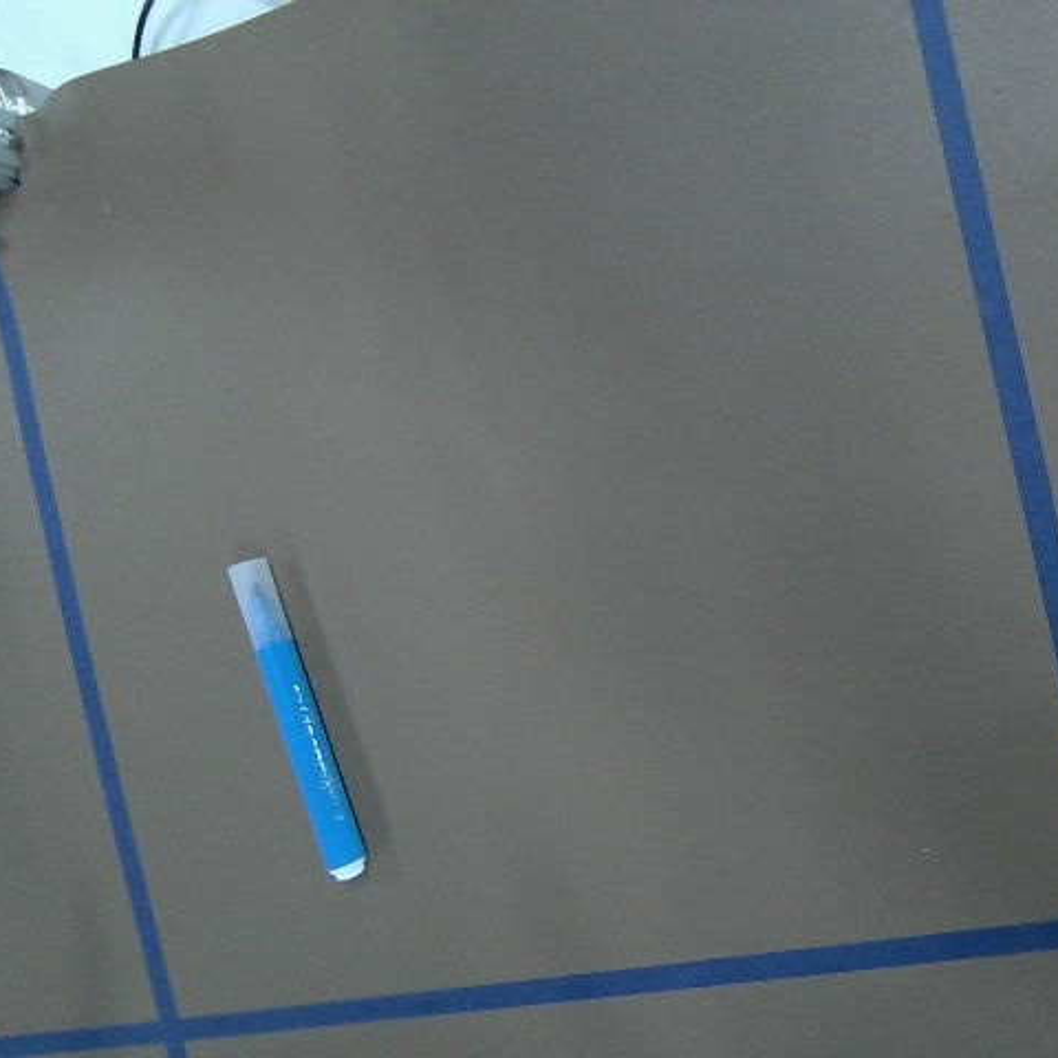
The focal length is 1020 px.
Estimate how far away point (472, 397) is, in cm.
39.0
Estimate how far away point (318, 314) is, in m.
0.406
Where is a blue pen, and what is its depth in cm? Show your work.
Location: (276, 651)
Opposite edges: (246, 560), (352, 878)
Span in pixels = √((352 - 246)² + (878 - 560)²) = 335 px
Actual span ≈ 13.3 cm
Distance = focal length × actual span / span in pixels = 1020 × 13.3 / 335 = 40.5 cm
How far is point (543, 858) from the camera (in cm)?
39.2
